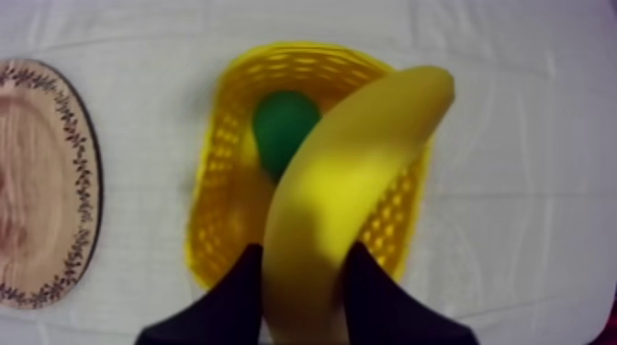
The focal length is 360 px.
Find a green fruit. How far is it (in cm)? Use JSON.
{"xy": [279, 129], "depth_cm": 30.9}
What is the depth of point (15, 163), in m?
0.310
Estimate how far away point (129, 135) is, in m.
0.337
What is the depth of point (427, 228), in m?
0.393
